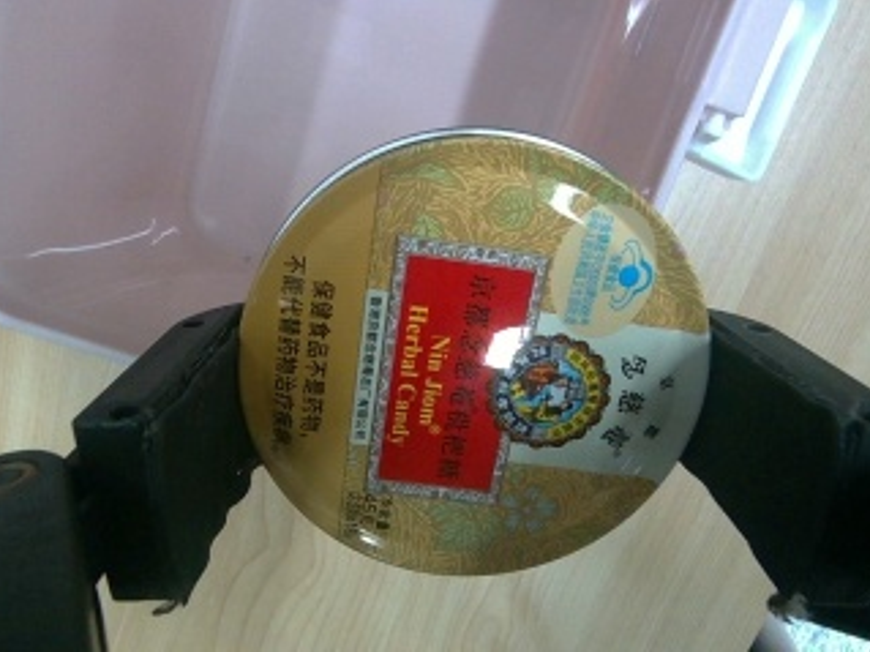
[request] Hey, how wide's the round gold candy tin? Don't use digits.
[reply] seven centimetres
